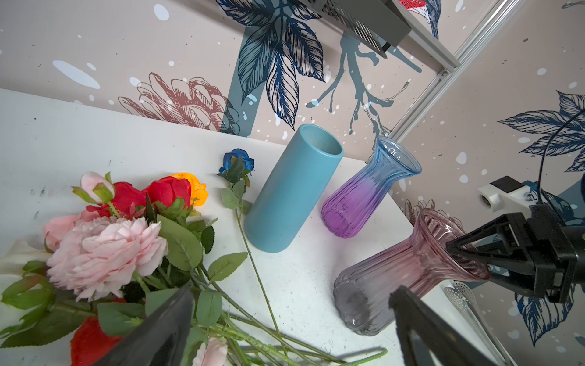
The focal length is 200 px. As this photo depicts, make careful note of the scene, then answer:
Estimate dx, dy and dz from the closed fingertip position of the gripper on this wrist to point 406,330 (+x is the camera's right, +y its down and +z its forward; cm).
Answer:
(4.8, 0.7, -1.1)

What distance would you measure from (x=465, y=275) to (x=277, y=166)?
262 millimetres

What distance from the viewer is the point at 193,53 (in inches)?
17.33

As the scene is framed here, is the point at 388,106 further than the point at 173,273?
Yes

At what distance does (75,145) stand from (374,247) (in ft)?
2.121

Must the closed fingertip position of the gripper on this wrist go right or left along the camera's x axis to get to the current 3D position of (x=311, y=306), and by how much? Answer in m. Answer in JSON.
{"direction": "right", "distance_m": 0.035}

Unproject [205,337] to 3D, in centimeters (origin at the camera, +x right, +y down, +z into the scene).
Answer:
(-9.1, 15.7, 21.8)

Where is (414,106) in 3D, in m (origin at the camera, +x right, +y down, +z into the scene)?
(0.458, -0.248, 0.765)

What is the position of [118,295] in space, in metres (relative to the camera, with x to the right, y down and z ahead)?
(-0.157, 0.099, 0.186)

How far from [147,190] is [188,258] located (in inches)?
4.28

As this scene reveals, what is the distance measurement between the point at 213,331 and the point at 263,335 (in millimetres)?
84

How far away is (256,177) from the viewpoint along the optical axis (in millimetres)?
506

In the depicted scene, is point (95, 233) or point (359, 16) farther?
point (359, 16)

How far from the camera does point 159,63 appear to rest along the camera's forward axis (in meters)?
0.430

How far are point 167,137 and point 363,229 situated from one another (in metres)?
0.528

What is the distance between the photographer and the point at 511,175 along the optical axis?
1.794 ft

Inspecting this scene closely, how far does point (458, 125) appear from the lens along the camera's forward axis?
66.0 centimetres

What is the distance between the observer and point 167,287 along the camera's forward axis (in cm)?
23.9

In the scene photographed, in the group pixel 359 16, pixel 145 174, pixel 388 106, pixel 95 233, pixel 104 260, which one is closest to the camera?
pixel 104 260

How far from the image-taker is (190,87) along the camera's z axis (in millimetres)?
482

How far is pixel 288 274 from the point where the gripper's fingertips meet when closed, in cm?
29.8

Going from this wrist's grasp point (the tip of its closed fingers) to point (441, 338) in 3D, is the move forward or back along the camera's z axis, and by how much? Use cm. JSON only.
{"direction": "back", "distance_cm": 2.9}

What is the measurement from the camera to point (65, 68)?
0.382 metres

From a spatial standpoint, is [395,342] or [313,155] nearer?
[313,155]

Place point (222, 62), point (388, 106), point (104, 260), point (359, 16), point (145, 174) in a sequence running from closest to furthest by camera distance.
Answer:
point (104, 260) → point (359, 16) → point (145, 174) → point (222, 62) → point (388, 106)

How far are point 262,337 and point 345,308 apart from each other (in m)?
0.146

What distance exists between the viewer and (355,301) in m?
0.339
